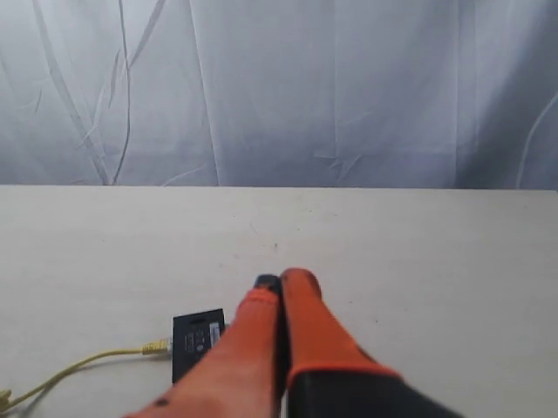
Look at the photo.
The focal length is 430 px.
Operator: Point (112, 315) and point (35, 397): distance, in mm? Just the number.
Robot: 112
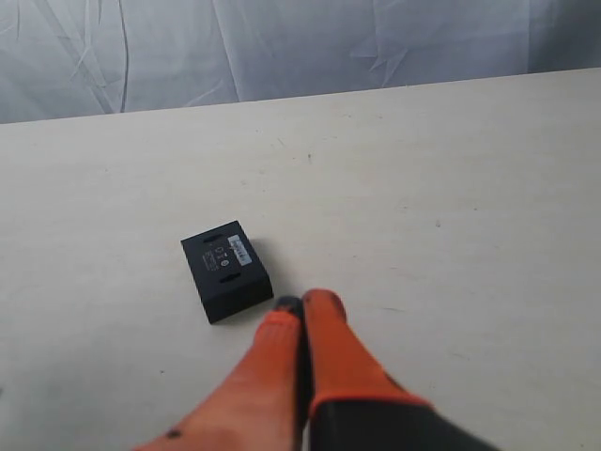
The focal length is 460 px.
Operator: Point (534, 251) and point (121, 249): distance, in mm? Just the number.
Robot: 364
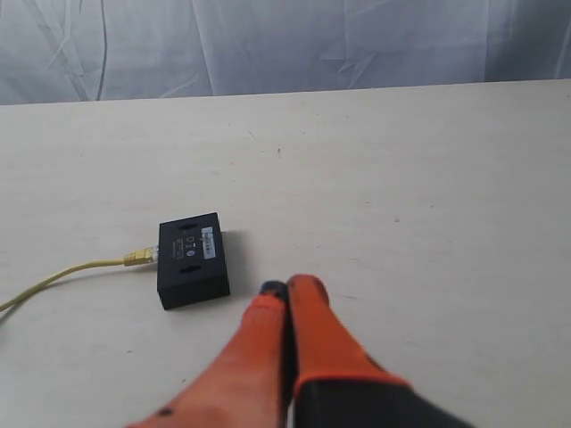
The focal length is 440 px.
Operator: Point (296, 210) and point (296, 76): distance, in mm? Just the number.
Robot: 422
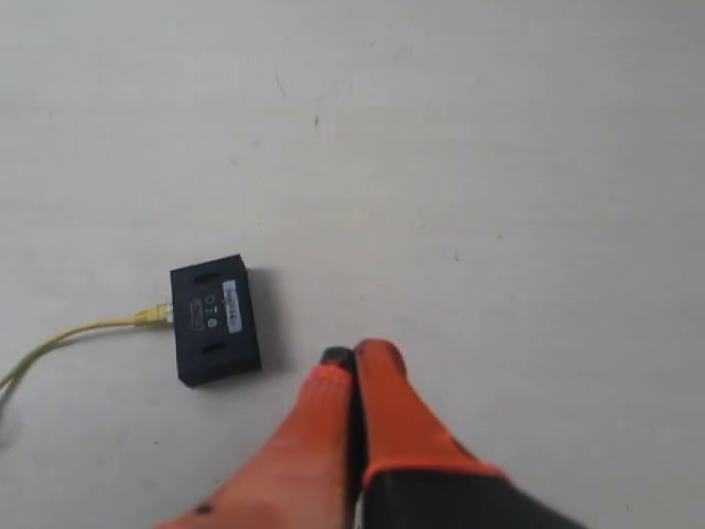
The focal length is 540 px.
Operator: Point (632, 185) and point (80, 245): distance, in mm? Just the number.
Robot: 457
